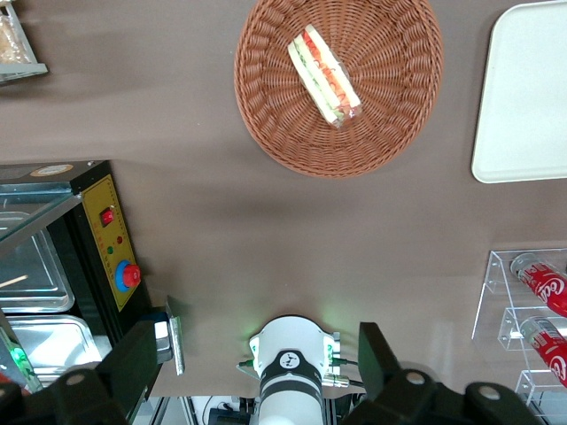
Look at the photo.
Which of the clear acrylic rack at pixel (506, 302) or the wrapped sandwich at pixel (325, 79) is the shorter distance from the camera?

The nearer one is the wrapped sandwich.

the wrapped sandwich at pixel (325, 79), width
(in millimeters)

That'd be about 54 millimeters.

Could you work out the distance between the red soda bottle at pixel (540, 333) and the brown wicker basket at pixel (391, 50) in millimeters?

About 558 millimeters.

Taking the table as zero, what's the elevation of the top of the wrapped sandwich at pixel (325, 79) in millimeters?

It reaches 131 millimeters.

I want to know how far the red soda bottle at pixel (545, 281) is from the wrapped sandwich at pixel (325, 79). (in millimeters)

About 517 millimeters apart.

